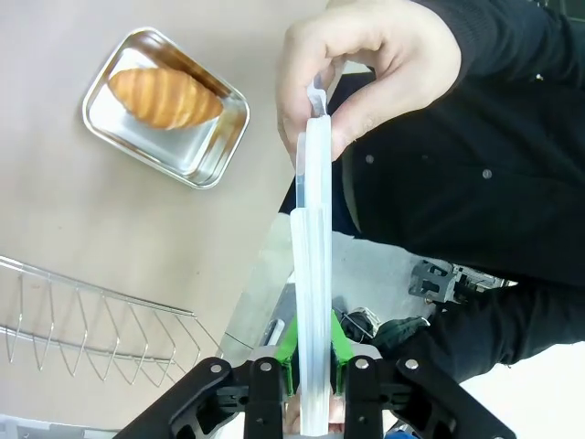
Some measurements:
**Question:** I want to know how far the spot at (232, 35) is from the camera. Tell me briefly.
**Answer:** In this image, the depth of the spot at (232, 35) is roughly 39.8cm.

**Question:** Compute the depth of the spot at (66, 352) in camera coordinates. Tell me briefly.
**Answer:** In camera coordinates, the spot at (66, 352) has a depth of 34.1cm.

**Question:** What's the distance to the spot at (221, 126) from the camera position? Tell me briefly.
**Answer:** The camera is separated from the spot at (221, 126) by 41.5cm.

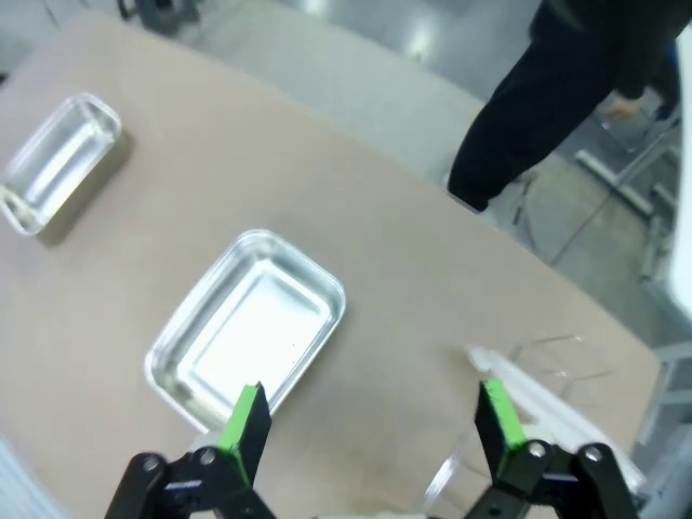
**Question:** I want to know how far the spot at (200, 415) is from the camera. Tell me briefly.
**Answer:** In this image, the depth of the spot at (200, 415) is roughly 36.2cm.

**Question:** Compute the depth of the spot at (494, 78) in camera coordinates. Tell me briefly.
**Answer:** In camera coordinates, the spot at (494, 78) has a depth of 170.2cm.

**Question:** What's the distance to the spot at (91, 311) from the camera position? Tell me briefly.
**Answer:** The camera is separated from the spot at (91, 311) by 38.7cm.

